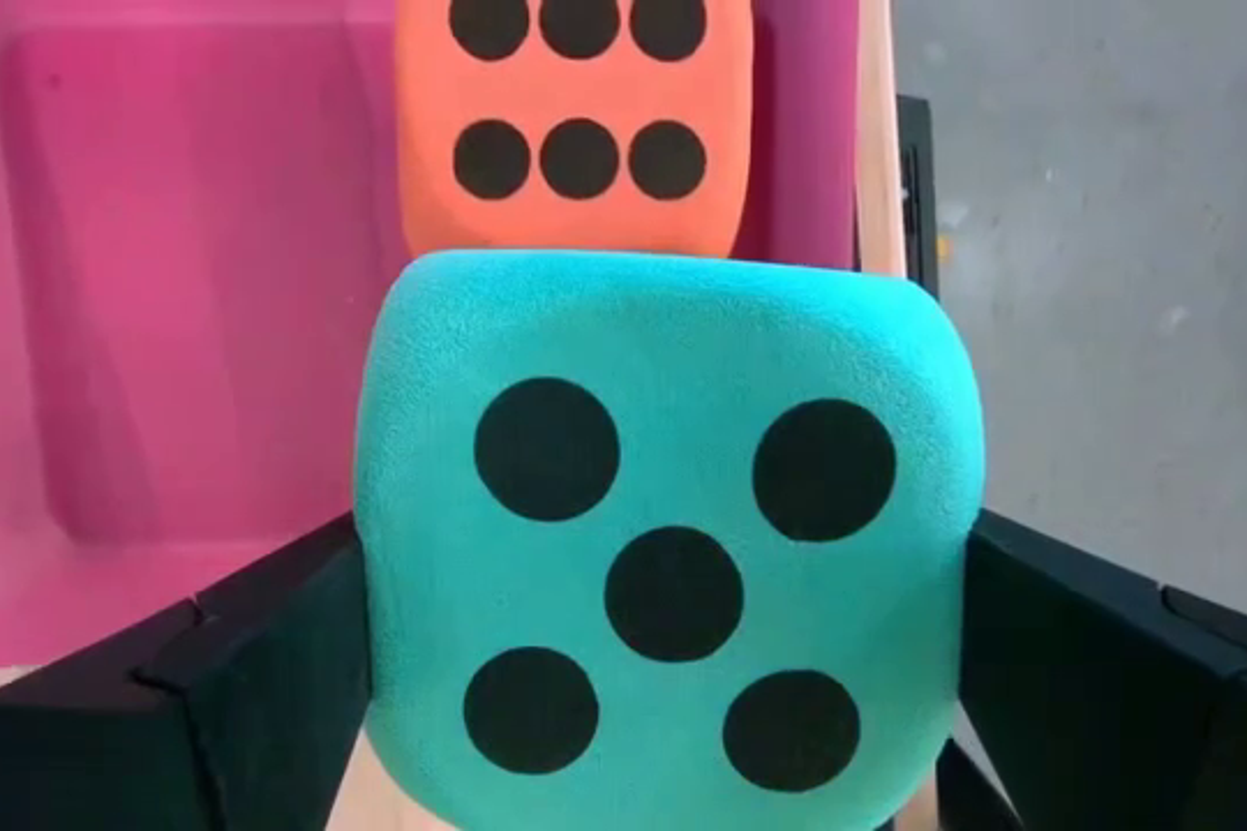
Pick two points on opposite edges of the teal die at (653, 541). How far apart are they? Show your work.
Real span ≈ 7.2 cm
Endpoints: (363, 541), (961, 541)
Apparent span = 961 − 363 = 598 px
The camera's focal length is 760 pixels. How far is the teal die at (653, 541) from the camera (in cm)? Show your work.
Depth = focal length × real span ÷ apparent span = 760 × 7.2 ÷ 598 = 9.2 cm
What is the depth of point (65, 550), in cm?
24.9
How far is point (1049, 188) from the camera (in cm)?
105.0
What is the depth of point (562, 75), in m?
0.159
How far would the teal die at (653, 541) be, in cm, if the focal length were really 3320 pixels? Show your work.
Depth = focal length × real span ÷ apparent span = 3320 × 7.2 ÷ 598 = 40.0 cm
